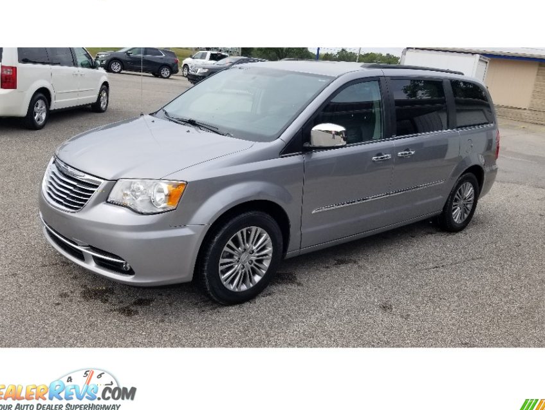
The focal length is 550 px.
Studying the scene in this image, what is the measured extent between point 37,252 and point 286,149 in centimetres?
232

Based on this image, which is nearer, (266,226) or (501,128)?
(266,226)

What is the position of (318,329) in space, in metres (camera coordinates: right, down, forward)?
(0.33, 0.88, 3.93)

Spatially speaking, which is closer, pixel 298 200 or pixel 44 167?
pixel 298 200

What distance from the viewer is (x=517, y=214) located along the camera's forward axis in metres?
7.50

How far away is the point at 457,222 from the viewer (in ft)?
20.7

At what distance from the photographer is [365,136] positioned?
483cm

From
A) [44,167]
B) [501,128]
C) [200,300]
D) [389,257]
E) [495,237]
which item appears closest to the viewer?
[200,300]

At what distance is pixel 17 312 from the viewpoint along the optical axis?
3.76m

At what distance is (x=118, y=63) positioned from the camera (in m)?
25.8

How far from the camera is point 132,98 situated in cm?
1593

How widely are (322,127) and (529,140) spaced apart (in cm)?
1510

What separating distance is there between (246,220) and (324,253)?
161 cm

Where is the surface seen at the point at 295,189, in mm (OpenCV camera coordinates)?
(174, -117, 4243)

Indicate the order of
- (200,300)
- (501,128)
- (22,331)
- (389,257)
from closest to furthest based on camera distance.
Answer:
(22,331)
(200,300)
(389,257)
(501,128)

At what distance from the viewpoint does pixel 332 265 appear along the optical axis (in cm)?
506

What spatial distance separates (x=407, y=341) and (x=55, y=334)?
2374 mm

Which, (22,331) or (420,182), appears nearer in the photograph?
(22,331)

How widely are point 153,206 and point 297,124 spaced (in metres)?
1.36

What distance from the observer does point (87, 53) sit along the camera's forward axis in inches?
444

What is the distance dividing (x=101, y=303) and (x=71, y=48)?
8007 mm

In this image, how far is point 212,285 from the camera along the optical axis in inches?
154

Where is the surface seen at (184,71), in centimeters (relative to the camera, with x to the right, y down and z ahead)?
(-483, -731, 3004)
